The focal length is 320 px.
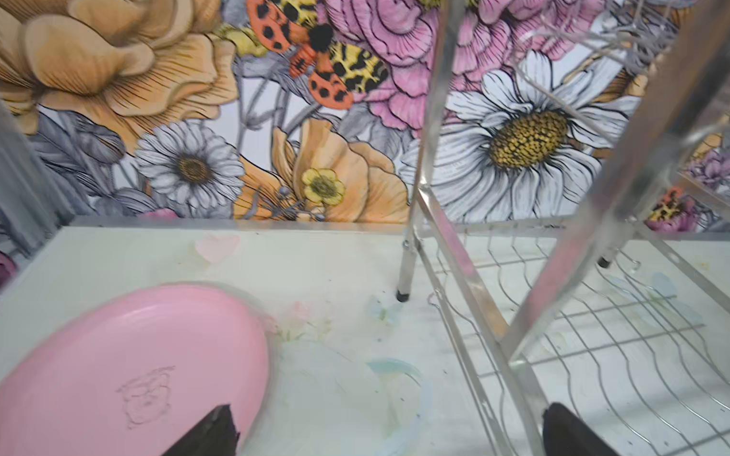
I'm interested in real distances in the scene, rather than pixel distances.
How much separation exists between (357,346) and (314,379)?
5.2 centimetres

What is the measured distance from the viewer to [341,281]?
15.63 inches

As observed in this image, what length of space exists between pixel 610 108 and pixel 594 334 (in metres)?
0.274

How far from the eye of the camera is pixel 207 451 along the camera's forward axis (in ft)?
0.260

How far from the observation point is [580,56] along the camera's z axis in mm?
367

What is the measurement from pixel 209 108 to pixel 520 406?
41.7cm

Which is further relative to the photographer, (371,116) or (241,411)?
(371,116)

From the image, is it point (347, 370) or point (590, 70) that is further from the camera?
point (590, 70)

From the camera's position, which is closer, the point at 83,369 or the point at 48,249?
the point at 83,369

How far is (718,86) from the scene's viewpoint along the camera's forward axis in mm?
77

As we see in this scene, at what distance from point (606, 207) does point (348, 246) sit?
1.168ft

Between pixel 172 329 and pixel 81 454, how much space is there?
0.342ft

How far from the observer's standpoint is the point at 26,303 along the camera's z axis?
14.05 inches

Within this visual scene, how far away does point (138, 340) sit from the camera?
1.070 ft

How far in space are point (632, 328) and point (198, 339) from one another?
0.490m

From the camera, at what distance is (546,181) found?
1.536 feet

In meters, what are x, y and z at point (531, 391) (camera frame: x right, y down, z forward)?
(0.084, 0.077, 0.152)

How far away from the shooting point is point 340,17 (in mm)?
347

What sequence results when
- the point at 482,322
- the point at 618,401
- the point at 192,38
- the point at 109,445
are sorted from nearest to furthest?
the point at 482,322
the point at 109,445
the point at 618,401
the point at 192,38

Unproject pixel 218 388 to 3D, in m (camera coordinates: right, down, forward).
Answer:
(-0.129, 0.134, 0.296)

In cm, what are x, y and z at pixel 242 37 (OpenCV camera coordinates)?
(-12.6, -18.6, 35.7)

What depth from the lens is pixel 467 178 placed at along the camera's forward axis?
0.463 metres

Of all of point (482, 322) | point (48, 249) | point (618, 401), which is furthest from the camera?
point (48, 249)
